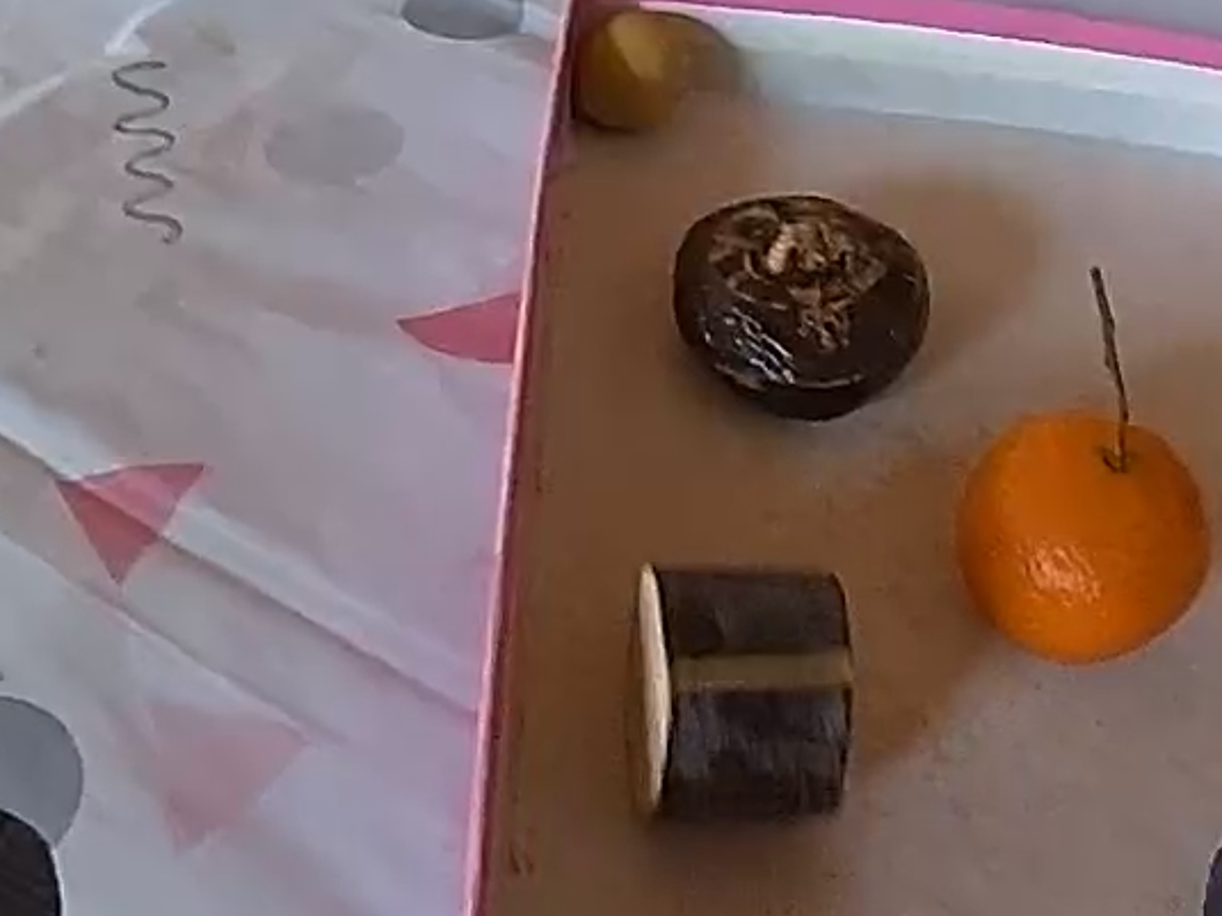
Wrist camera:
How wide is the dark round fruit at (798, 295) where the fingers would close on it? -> 1.8 in
